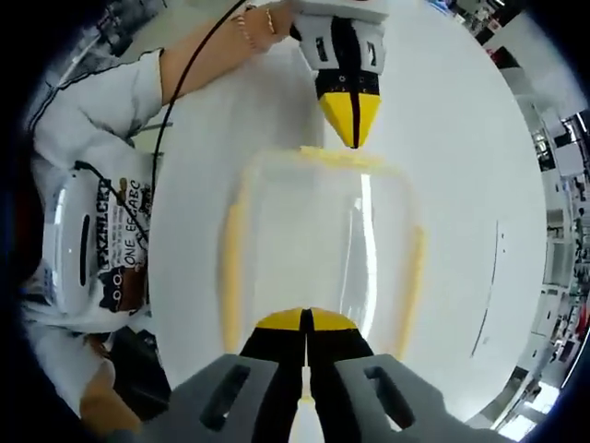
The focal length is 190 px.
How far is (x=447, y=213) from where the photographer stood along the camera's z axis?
0.790ft

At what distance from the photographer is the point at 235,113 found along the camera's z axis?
22.1 cm

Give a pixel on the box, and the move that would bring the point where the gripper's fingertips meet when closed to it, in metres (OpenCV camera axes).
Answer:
(318, 240), offset (0.003, -0.038, 0.091)

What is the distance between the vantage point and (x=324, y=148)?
0.228 meters

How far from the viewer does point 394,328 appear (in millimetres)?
220

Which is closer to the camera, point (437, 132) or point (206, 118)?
point (206, 118)

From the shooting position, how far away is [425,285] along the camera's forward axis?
9.01 inches

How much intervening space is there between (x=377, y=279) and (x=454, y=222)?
0.162m

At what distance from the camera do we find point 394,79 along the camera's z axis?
253mm

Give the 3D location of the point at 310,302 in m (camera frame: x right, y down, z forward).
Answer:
(0.005, 0.089, 0.213)

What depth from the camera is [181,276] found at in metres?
0.200

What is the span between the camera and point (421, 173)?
24.0 centimetres

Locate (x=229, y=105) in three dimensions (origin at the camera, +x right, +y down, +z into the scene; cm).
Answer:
(-10.8, -16.8, 22.1)

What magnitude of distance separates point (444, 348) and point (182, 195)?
1.576 ft

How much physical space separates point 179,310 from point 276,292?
13.7 centimetres

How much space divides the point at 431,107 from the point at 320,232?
0.318m

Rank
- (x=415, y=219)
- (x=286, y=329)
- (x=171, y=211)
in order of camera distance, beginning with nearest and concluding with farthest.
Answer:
(x=286, y=329) < (x=171, y=211) < (x=415, y=219)

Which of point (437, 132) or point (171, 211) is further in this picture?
point (437, 132)
